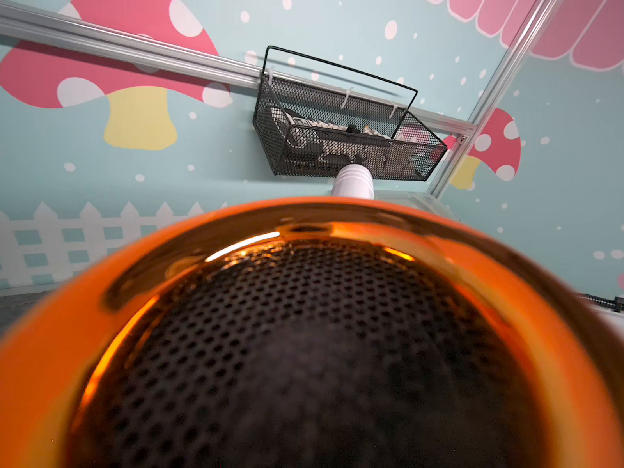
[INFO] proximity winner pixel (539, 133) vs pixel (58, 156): pixel (58, 156)
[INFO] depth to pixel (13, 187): 410 mm
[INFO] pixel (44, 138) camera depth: 390 mm
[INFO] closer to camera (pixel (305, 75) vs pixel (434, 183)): pixel (305, 75)
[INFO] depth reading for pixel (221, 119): 487 mm
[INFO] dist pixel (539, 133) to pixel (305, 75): 609 mm
